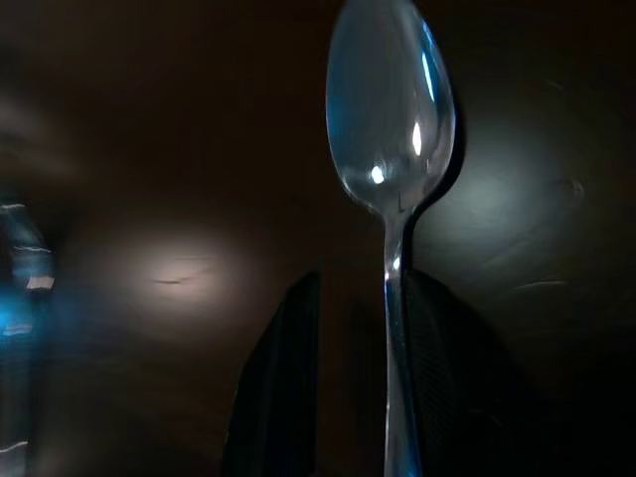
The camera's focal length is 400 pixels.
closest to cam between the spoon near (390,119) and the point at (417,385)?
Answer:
point at (417,385)
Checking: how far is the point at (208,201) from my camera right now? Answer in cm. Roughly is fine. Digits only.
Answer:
18
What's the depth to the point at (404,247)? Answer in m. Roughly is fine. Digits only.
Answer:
0.11
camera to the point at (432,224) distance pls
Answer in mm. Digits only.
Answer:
113
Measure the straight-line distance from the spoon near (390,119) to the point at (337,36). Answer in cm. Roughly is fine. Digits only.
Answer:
3
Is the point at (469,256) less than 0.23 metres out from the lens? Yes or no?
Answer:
Yes.
